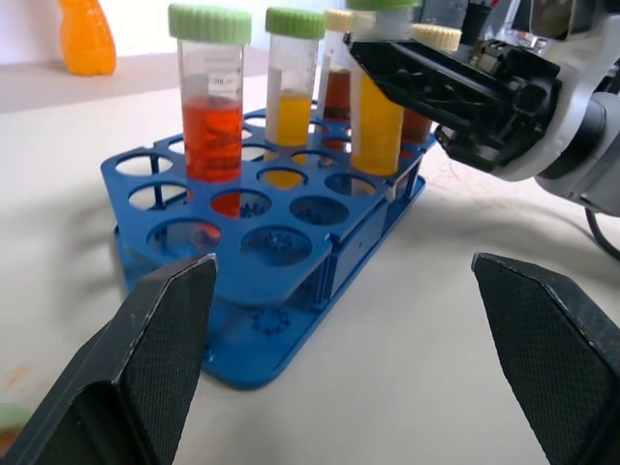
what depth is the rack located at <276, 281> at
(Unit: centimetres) 13.2 cm
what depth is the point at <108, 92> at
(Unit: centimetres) 44.7 cm
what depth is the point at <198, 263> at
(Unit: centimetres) 8.8 cm
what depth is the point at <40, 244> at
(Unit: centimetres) 19.9 cm
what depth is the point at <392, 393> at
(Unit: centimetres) 15.0 cm
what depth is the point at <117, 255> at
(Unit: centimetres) 20.1 cm
